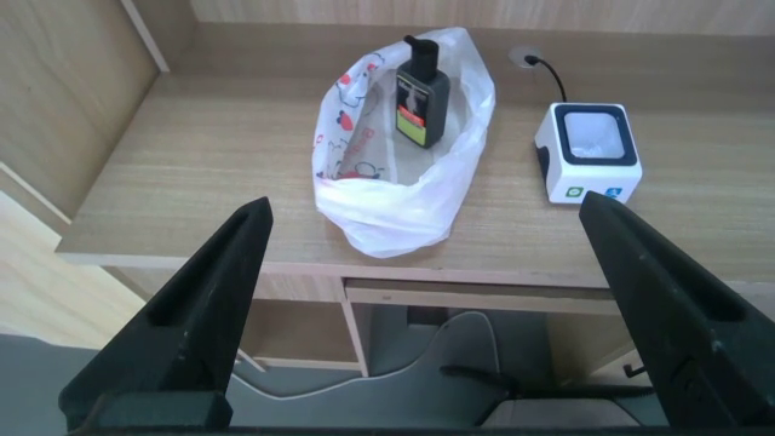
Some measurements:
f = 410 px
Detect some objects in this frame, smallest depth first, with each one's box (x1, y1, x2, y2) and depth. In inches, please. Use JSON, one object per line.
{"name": "white plastic bag", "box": [312, 28, 495, 258], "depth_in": 15.4}
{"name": "white cube device", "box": [535, 103, 642, 203], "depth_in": 18.4}
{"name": "black bottle", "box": [396, 35, 450, 148], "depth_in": 18.5}

